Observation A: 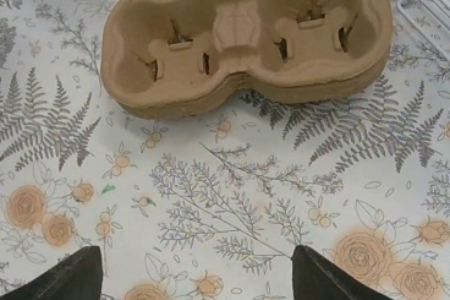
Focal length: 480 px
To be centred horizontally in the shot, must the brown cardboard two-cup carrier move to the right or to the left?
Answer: Left
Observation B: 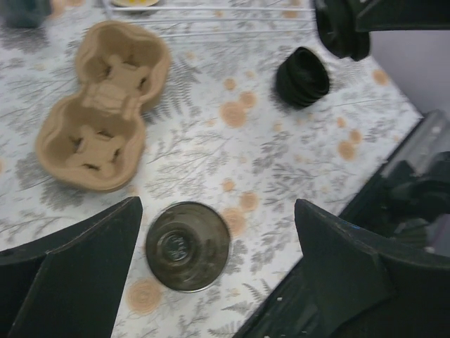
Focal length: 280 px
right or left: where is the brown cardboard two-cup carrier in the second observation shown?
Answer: Left
